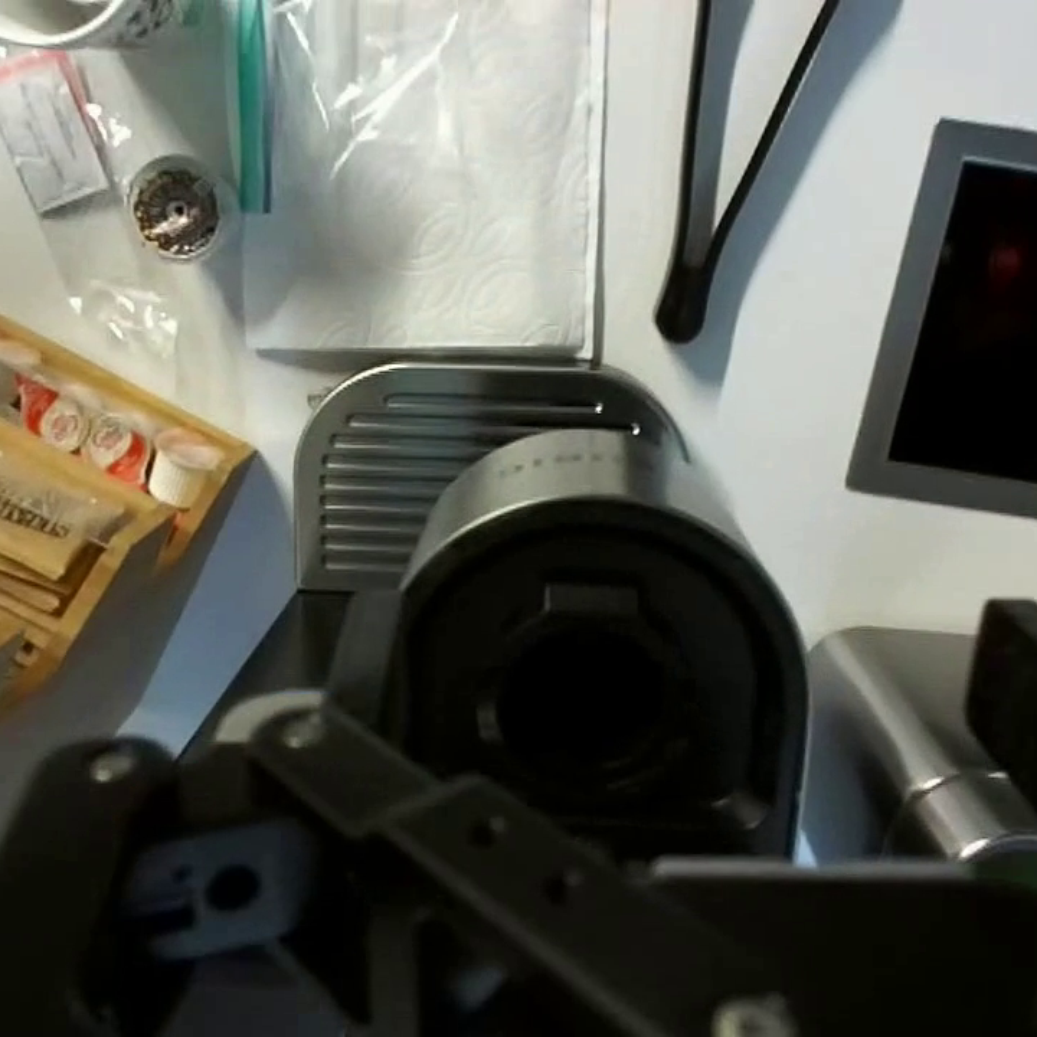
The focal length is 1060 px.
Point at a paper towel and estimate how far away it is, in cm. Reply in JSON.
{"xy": [419, 249], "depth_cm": 51.7}
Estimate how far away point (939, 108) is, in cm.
49.4
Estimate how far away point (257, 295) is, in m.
0.529
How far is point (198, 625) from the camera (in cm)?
58.6
